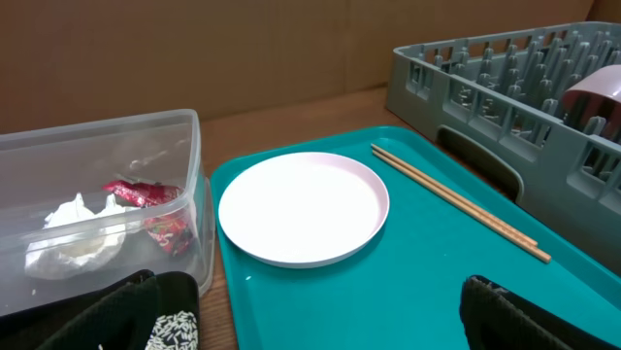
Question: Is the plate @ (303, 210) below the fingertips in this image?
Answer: no

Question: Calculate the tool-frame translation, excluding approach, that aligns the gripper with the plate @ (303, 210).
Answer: left: 1 centimeter, then down: 12 centimeters

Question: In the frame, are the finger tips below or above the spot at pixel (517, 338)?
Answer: above

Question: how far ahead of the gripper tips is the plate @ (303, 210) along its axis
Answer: roughly 24 centimeters

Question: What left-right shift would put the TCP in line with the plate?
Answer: 1 centimeter left

